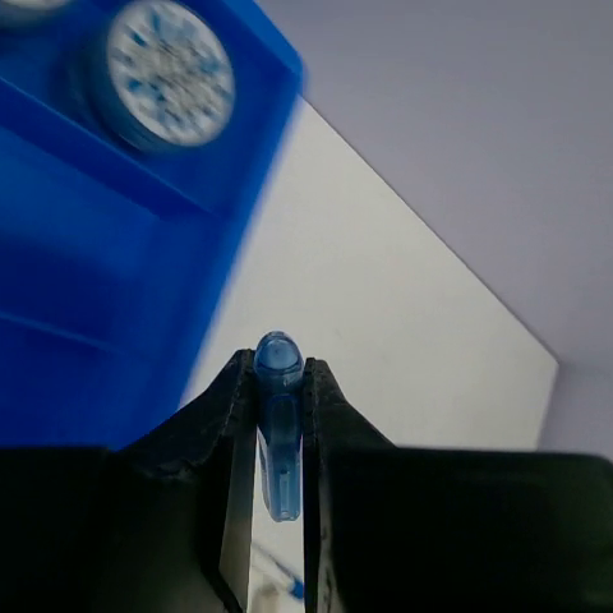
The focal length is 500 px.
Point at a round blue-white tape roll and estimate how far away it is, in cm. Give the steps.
Pixel: (158, 69)
Endpoints: (112, 130), (211, 32)
Size in pixels = sqrt((211 - 112)^2 + (130 - 32)^2) = 139 px
Actual size ≈ 6.6 cm
Distance from the camera = focal length * actual size / size in pixels = 500 * 6.6 / 139 = 23.7 cm
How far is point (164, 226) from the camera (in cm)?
29.1
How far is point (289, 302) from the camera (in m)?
0.398
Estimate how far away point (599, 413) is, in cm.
85.9
